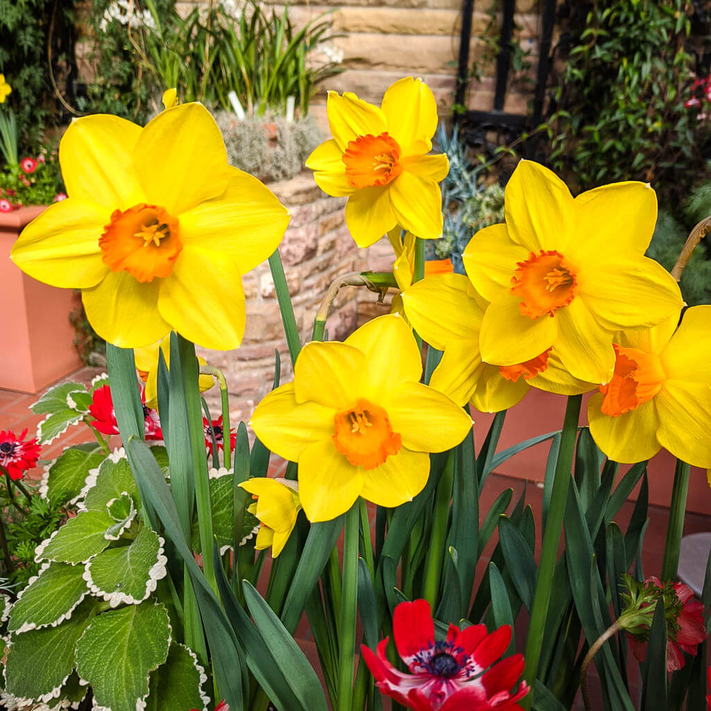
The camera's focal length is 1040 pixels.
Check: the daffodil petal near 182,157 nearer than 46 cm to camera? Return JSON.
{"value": true}
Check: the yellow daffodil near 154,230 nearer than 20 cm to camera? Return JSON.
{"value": false}
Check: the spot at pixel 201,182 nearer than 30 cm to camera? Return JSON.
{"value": false}
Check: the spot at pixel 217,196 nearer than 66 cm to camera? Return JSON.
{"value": true}
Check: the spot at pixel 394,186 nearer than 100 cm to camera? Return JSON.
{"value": true}
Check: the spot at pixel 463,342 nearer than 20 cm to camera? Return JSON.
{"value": false}
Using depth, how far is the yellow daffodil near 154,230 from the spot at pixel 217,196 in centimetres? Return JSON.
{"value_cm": 2.6}
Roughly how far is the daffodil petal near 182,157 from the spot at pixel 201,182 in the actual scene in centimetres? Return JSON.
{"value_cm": 1.1}
